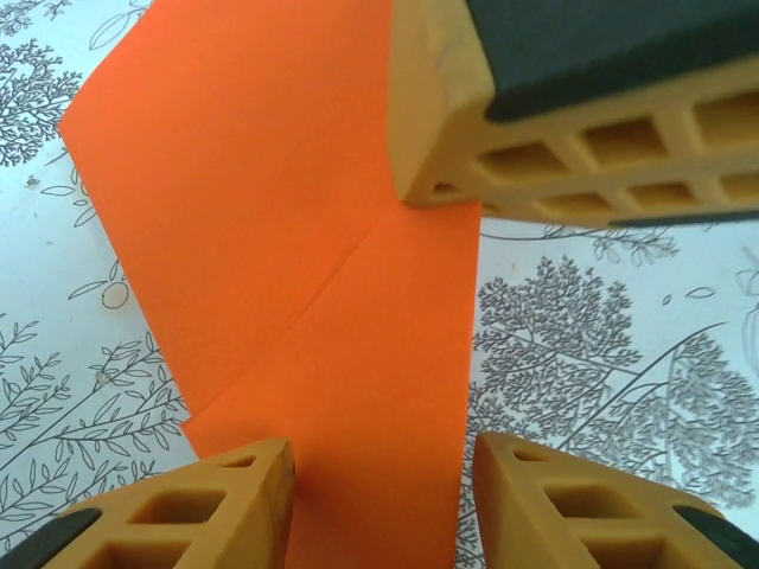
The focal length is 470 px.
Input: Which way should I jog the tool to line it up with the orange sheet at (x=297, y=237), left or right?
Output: left
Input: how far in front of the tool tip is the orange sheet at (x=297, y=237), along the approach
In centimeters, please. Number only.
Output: 3.9
